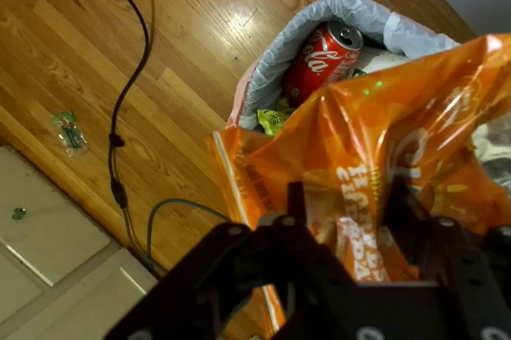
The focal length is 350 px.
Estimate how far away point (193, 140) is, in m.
1.042
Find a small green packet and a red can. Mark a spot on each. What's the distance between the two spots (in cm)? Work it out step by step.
Small green packet: at (70, 133), depth ≈ 113.0 cm
Red can: at (327, 56), depth ≈ 43.5 cm
Gap in the image plane ≈ 73.5 cm
Depth gap = 113.0 − 43.5 = 69.5 cm
Total distance = √(gap in the image plane² + depth gap²) = √(73.5² + 69.5²) = 101.2 cm
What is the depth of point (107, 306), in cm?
104.5
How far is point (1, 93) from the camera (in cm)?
113.9
